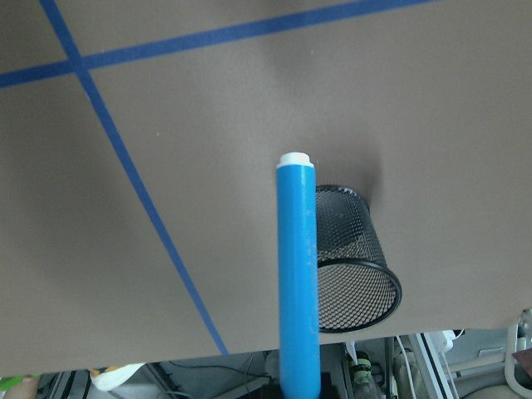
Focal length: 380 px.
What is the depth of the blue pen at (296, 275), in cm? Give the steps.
Actual size ~ 1.4 cm
Endpoints: (278, 276), (317, 275)
Size in pixels = sqrt((317 - 278)**2 + (276 - 275)**2) = 39 px
Distance from the camera = focal length * actual size / size in pixels = 380 * 1.4 / 39 = 13.6 cm
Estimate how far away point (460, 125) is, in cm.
31.6
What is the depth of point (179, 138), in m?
0.330
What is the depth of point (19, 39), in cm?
27.7
